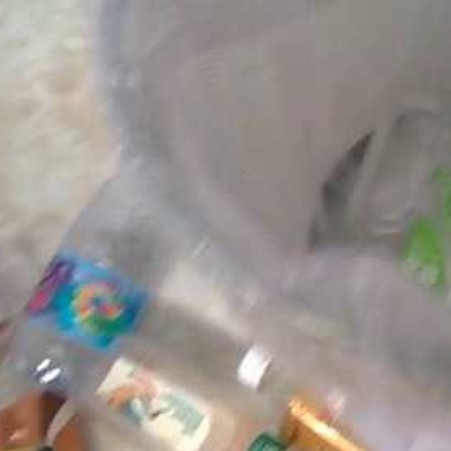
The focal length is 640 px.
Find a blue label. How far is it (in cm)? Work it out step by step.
Position in the image: (85, 300)
Edges: (40, 279), (133, 325)
Size in pixels = √((133 - 40)² + (325 - 279)²) = 104 px
Actual size ≈ 6.8 cm
Distance = focal length × actual size / size in pixels = 640 × 6.8 / 104 = 41.8 cm
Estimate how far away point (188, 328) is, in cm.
46.8
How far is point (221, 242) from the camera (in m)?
0.177
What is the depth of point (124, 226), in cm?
49.0
